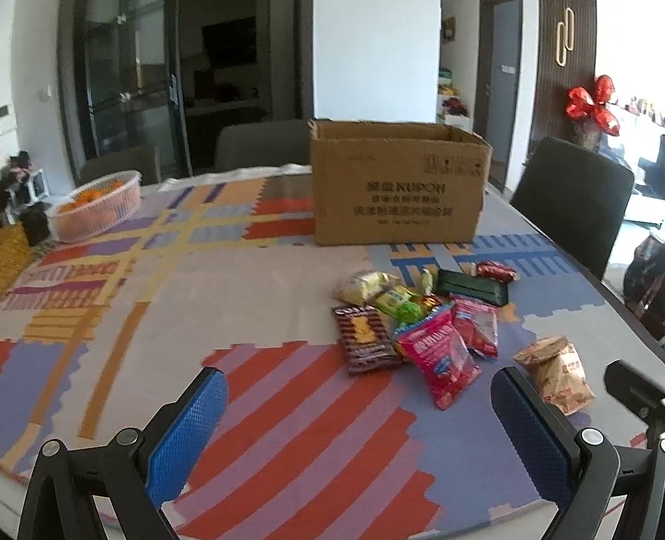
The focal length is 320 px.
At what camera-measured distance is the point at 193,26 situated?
2.584m

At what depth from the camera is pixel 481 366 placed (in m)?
0.258

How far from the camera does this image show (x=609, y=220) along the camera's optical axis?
56.8cm

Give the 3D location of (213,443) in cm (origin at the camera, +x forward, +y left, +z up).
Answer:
(20.8, 9.4, -13.1)

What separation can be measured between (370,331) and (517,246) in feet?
0.981

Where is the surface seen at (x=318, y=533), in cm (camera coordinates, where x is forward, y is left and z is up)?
(15.0, 1.3, -16.4)

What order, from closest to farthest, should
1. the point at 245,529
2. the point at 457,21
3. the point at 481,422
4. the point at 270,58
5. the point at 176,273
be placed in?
the point at 245,529 < the point at 481,422 < the point at 176,273 < the point at 270,58 < the point at 457,21

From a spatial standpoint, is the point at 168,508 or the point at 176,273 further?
the point at 176,273

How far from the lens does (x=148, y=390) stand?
9.70 inches

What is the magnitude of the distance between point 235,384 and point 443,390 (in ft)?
0.572

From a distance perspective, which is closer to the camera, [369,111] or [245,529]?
[245,529]

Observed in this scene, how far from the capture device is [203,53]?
283.4cm

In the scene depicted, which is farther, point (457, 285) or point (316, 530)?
point (457, 285)

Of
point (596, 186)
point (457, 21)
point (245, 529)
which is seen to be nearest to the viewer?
point (245, 529)

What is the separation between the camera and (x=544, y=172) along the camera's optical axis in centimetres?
76.9

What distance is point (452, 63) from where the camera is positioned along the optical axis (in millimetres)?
3366

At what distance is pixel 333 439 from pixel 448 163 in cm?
33.4

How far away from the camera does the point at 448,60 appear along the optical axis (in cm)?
344.4

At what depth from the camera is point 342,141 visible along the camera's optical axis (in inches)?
14.03

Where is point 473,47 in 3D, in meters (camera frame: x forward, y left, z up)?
(2.740, -1.539, 2.569)

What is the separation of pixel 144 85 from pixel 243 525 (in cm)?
197.1

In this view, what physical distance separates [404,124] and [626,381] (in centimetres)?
47.6

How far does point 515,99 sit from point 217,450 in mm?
3098
